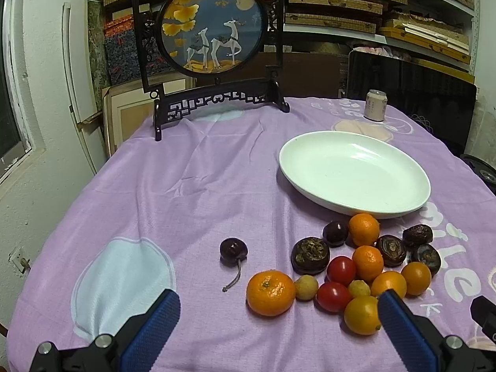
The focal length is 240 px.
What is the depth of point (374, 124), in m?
0.606
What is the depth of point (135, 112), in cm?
117.0
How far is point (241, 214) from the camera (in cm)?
31.9
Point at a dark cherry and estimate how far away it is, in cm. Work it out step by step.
Position in the image: (335, 233)
Edge pixels: (322, 233), (348, 233)
Size in the image = 348 - 322 = 26 px
Physical size ≈ 3.0 cm
Distance from the camera = focal length * physical size / size in the image = 240 * 3.0 / 26 = 27.7 cm
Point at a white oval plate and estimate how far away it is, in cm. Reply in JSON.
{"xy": [350, 173], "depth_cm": 39.7}
